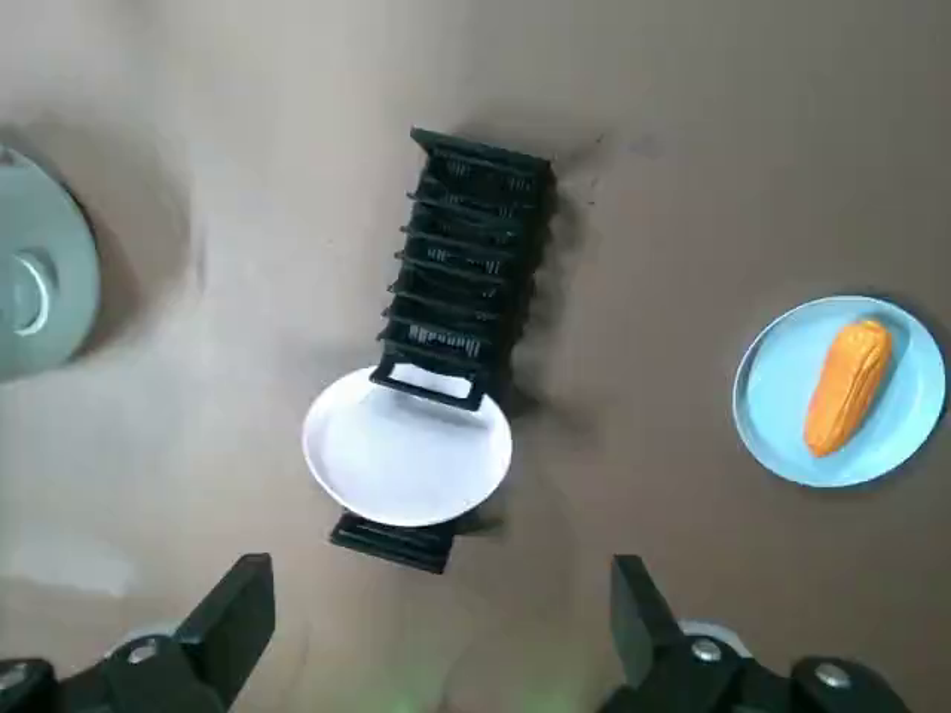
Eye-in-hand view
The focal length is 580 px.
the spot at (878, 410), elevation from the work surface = 0.000 m
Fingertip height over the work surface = 0.431 m
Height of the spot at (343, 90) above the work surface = 0.000 m
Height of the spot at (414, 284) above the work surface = 0.037 m
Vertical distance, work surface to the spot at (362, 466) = 0.117 m
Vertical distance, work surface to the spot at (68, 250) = 0.057 m
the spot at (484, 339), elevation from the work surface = 0.042 m
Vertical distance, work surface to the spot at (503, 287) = 0.038 m
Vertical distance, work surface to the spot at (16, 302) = 0.121 m
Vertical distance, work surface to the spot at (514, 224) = 0.034 m
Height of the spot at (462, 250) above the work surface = 0.036 m
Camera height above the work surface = 0.569 m
